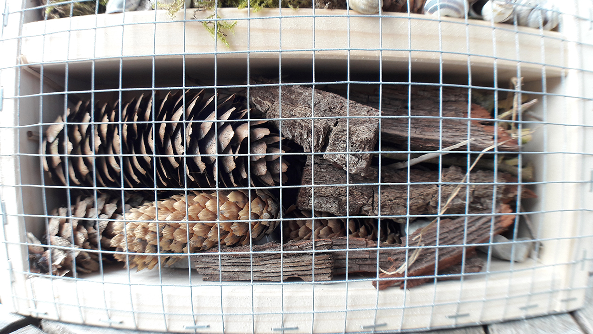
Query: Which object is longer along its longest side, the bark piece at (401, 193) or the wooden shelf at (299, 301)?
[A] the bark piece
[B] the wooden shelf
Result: B
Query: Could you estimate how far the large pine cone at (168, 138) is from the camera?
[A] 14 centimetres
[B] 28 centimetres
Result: A
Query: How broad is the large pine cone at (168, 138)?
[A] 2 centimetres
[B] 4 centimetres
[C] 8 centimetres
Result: B
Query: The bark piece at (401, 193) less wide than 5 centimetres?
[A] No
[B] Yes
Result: B
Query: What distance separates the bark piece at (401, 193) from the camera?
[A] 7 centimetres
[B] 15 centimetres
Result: B
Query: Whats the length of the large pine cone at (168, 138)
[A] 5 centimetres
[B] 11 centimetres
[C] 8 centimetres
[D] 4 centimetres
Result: B
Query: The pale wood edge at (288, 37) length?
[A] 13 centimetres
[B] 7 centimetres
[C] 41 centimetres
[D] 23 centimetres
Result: D
